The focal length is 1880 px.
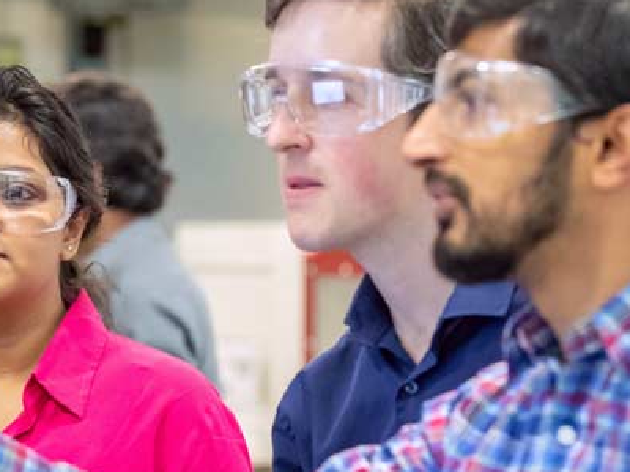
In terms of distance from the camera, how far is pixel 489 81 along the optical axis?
4.30 ft

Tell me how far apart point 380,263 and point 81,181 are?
1.61 feet

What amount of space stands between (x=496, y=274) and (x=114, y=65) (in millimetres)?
6105

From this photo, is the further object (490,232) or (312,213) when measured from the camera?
(312,213)

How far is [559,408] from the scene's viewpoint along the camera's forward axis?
1.34 m

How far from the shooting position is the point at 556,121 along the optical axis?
1302 millimetres

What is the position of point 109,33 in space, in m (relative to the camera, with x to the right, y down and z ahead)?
(-0.80, -0.79, 7.30)

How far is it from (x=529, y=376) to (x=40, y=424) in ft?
2.58

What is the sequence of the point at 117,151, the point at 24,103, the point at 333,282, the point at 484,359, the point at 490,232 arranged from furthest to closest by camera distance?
the point at 333,282 > the point at 117,151 > the point at 24,103 > the point at 484,359 > the point at 490,232

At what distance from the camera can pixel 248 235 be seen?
6326mm

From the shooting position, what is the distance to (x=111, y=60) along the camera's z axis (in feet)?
24.0

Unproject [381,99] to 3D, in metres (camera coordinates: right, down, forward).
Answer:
(0.06, -0.13, 1.83)

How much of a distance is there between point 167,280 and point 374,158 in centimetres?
148

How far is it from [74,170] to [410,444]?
2.71ft

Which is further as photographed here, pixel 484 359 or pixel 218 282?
pixel 218 282

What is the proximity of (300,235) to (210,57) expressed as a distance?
5.54m

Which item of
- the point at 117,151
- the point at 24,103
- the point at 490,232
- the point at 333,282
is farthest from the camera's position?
the point at 333,282

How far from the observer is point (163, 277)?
3.27m

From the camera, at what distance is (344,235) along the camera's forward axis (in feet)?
6.03

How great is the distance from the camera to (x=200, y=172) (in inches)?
289

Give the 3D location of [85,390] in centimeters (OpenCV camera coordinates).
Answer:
(-25, 17, 202)

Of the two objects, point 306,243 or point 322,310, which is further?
point 322,310

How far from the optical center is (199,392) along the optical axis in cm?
205
